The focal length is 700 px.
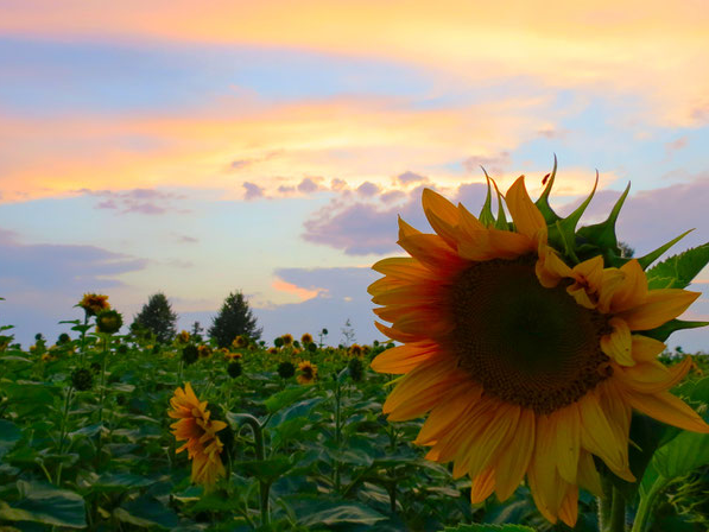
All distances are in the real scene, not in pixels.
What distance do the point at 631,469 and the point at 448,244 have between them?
492 millimetres

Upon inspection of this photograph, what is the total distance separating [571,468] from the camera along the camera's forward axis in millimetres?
1227

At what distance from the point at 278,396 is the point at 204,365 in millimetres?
7462

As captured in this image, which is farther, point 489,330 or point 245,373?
point 245,373

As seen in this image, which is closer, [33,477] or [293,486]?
[293,486]

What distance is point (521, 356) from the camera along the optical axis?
4.56 feet

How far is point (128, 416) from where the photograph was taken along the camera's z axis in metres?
4.62

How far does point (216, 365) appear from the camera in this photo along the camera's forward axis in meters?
8.90

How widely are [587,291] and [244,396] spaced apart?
6.29 meters

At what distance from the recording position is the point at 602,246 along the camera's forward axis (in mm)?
1173

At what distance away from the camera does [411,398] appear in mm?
1412

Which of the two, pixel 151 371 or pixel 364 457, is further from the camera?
pixel 151 371

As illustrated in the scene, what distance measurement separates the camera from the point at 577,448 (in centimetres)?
124

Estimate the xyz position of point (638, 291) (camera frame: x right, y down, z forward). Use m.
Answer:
(0.45, 0.04, 1.11)

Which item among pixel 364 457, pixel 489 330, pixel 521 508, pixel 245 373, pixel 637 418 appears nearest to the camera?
pixel 637 418

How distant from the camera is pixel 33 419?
474cm

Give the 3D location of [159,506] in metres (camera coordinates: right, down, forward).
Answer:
(-1.02, 1.26, 3.66)

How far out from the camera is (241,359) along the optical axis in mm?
9488

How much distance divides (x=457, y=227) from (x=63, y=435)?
131 inches

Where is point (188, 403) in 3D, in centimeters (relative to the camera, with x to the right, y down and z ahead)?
(-64, 53, 268)

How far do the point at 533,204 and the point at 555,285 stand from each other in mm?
153

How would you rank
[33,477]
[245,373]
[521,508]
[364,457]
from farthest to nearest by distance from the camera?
[245,373] → [33,477] → [364,457] → [521,508]

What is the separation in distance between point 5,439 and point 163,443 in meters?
3.15
